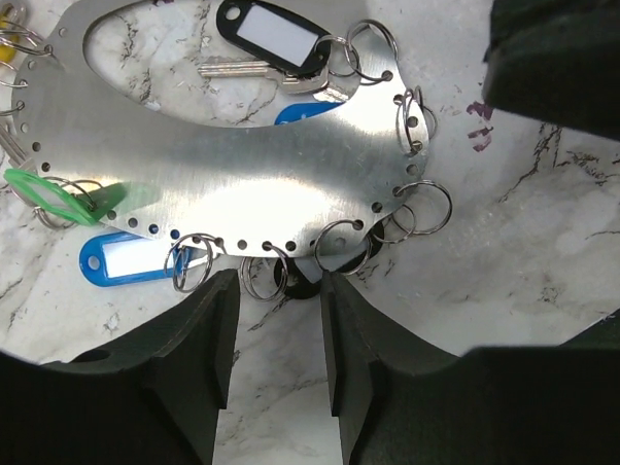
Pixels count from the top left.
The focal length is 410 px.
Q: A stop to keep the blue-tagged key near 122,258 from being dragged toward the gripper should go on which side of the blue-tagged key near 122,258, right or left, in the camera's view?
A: right
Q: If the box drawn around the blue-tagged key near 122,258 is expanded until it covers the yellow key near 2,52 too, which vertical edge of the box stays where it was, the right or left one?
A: right
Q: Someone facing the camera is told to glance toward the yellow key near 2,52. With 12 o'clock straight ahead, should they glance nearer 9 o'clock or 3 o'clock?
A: 3 o'clock
